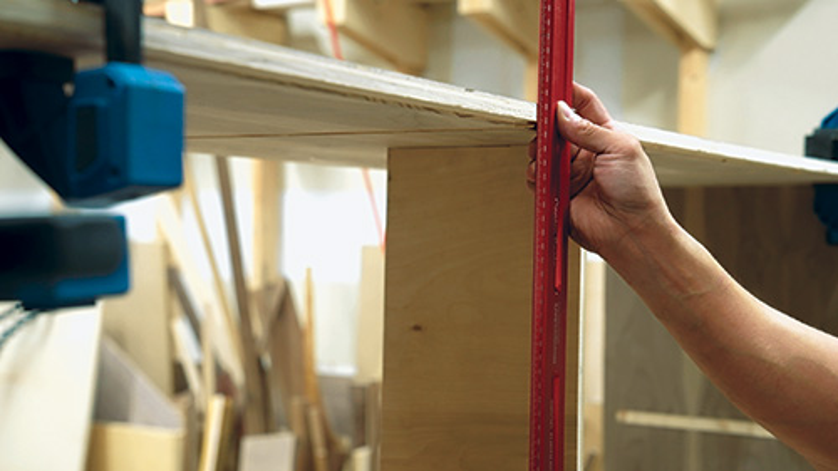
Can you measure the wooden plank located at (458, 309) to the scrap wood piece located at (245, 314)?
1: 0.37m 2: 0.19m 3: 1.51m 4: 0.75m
3

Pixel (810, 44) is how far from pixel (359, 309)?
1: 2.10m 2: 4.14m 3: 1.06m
3

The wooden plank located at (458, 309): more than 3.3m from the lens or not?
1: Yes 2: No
2

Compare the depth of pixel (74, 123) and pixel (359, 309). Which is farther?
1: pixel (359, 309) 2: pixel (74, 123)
1

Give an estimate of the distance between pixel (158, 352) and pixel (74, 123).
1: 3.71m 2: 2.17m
2

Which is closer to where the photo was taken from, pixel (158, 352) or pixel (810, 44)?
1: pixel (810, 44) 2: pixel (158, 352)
1

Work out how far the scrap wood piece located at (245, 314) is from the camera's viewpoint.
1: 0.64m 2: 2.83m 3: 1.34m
2

